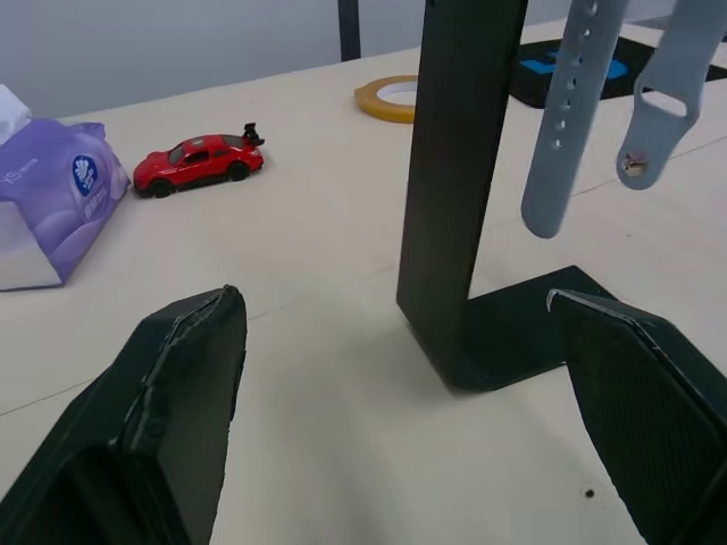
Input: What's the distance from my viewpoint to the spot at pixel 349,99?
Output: 487 mm
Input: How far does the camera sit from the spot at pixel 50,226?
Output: 245 mm
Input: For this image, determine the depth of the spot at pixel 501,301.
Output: 231 mm
